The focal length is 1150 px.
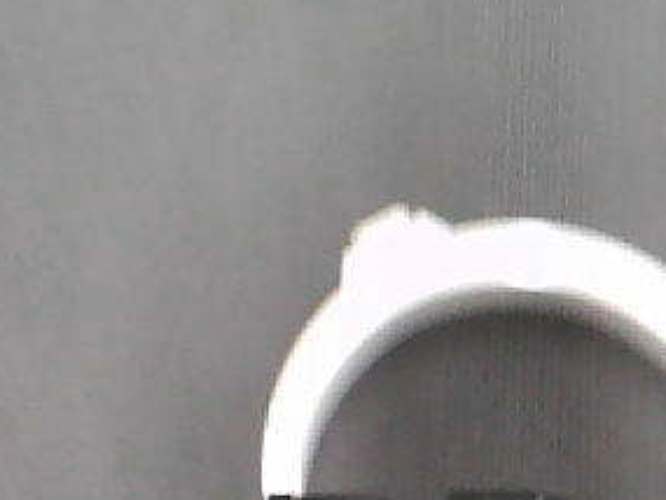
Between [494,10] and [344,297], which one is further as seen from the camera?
[494,10]

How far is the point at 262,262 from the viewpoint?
0.990ft

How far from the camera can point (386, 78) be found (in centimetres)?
31.5

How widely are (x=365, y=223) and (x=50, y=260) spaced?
3.28 inches

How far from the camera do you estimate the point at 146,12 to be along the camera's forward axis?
0.332 metres

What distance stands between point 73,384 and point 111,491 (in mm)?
30

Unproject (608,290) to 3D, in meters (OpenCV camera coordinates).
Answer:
(0.066, 0.010, 0.274)

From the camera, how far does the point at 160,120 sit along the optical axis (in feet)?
1.048

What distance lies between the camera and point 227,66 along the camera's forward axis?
1.059ft

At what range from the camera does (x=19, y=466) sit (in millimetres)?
293

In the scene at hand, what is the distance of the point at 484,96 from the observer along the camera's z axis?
31.0 centimetres

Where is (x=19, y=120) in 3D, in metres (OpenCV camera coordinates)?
(-0.085, -0.035, 0.324)

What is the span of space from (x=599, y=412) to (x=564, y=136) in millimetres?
73

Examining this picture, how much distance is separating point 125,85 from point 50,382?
0.276 ft

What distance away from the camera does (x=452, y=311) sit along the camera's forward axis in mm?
293

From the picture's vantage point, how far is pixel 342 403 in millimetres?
292

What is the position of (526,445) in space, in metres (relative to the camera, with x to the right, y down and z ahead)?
(0.048, 0.049, 0.285)

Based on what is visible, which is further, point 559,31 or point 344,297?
point 559,31

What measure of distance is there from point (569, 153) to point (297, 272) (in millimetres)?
78

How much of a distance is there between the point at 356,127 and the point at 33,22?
0.321ft
